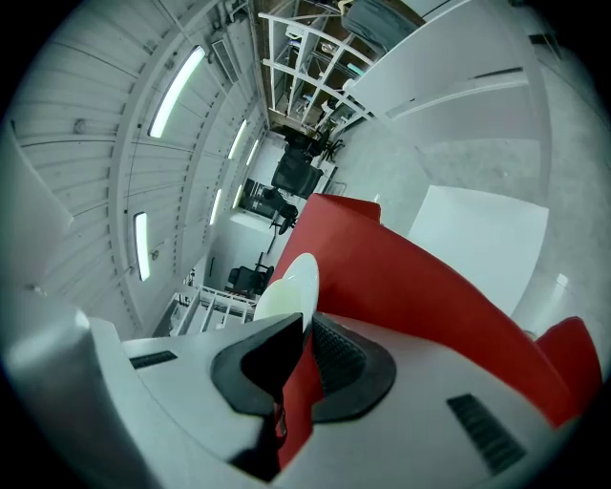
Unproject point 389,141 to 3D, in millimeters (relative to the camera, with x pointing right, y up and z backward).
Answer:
(870, 1140, -1284)

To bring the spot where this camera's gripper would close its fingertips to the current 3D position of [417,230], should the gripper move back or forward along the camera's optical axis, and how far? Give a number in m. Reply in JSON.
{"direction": "forward", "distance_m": 0.311}

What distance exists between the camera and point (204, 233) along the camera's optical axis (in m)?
4.436

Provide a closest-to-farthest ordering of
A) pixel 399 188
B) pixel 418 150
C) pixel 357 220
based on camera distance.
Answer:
pixel 357 220
pixel 418 150
pixel 399 188

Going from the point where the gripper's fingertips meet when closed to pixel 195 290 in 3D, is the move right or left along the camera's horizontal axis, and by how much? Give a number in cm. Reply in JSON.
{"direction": "left", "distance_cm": 300.5}

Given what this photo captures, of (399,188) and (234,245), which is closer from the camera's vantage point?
(399,188)

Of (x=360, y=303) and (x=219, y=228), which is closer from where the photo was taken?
(x=360, y=303)

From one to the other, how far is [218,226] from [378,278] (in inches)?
216.24

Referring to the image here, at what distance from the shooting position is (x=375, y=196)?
1.338 metres

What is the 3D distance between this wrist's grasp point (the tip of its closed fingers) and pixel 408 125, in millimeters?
419

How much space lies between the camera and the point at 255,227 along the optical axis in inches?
184.53

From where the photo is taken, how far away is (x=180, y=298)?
515.6 centimetres

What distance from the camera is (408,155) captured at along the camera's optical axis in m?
1.035

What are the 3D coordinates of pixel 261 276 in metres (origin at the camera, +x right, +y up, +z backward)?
(-1.013, -0.643, -2.784)

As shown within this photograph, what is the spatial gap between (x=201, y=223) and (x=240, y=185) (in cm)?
178.1

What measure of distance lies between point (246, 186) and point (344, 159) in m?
3.607

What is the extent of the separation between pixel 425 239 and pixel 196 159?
12.028 ft

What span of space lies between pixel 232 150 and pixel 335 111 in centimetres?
274.3

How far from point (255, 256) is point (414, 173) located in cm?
503.2

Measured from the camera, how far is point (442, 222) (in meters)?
0.344

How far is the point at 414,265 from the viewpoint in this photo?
9.0 cm

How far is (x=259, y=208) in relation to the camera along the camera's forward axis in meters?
4.715

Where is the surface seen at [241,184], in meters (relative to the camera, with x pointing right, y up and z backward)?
(-2.402, 2.045, -4.441)

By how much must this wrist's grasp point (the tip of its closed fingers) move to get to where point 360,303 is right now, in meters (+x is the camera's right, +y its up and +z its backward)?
(0.050, 0.001, -0.012)

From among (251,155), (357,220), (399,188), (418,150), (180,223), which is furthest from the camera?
(251,155)

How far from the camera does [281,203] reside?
268.0 cm

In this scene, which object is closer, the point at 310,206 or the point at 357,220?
the point at 357,220
